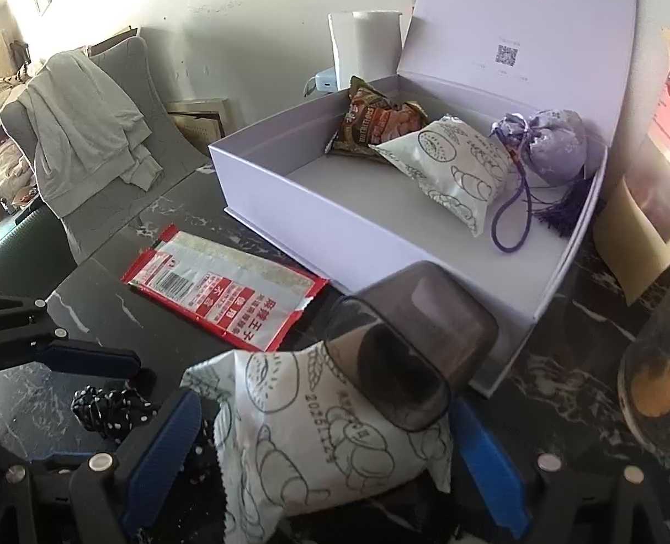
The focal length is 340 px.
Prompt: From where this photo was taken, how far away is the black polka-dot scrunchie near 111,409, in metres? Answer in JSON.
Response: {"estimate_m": 0.133}

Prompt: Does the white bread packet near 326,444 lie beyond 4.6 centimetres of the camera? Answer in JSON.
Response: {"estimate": true}

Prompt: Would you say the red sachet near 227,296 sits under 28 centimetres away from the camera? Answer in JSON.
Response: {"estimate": true}

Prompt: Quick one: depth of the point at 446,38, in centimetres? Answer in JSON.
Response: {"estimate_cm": 26.8}

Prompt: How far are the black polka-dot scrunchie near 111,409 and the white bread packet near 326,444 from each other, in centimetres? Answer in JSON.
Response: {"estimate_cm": 11.7}

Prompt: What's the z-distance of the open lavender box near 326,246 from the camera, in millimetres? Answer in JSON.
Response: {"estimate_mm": 178}

